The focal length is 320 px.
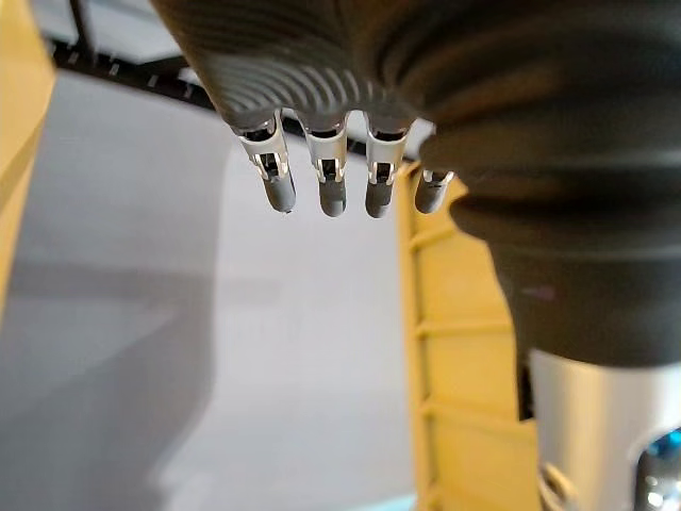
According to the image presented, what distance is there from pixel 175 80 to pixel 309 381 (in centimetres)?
70.8

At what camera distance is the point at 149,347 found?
2.268 ft

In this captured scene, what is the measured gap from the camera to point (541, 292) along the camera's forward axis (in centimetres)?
6.0

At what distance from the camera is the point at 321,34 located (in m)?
0.064

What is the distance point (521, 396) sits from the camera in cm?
7.7

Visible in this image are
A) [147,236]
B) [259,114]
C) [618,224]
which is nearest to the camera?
[618,224]

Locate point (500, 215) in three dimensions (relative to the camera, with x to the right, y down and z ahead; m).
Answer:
(0.028, -0.009, 0.062)

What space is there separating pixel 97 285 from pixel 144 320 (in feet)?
0.369

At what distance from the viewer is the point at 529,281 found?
6.1cm

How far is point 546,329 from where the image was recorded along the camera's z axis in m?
0.062

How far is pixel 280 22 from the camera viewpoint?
64 mm

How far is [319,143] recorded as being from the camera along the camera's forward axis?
0.489 ft

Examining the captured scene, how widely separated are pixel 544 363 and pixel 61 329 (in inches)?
32.39

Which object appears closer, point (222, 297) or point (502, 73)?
point (502, 73)

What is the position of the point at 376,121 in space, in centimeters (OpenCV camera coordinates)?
(0.9, -5.1, 11.6)

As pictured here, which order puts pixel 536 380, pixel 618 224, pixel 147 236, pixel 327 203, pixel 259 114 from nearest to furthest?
pixel 618 224 → pixel 536 380 → pixel 259 114 → pixel 327 203 → pixel 147 236

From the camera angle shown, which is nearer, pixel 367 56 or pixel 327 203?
pixel 367 56

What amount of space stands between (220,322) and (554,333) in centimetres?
79.7

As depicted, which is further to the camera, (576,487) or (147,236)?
(147,236)

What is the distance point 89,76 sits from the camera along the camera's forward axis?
0.488m

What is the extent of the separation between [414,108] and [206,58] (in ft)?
0.161

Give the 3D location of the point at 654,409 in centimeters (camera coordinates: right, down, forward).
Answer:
(5.1, 2.4, 5.4)

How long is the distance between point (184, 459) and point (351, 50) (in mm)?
850
